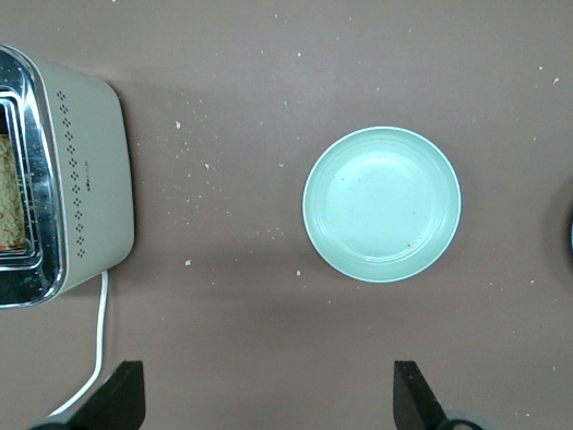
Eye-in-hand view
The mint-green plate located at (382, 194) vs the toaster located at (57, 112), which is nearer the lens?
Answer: The toaster is closer to the camera.
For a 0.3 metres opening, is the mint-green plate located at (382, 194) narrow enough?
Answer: yes
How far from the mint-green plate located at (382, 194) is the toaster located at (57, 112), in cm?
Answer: My estimate is 37.6 centimetres.
